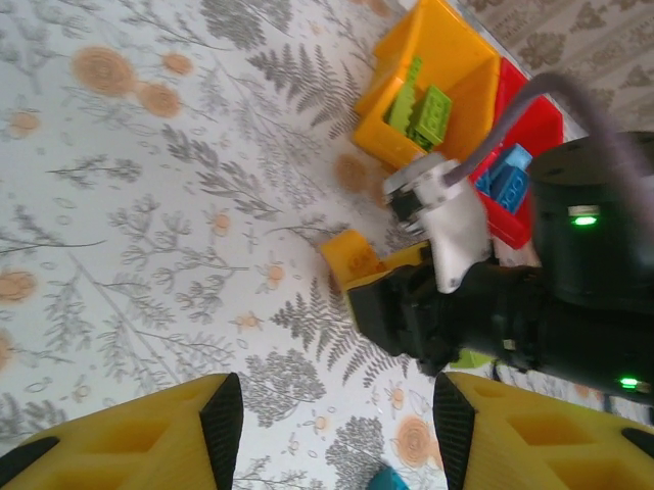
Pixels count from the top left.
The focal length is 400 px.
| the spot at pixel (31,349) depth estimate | 0.227 m. |
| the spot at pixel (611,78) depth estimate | 0.644 m. |
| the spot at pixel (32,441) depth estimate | 0.062 m. |
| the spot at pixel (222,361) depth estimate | 0.281 m. |
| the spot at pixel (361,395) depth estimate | 0.333 m. |
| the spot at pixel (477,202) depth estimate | 0.244 m. |
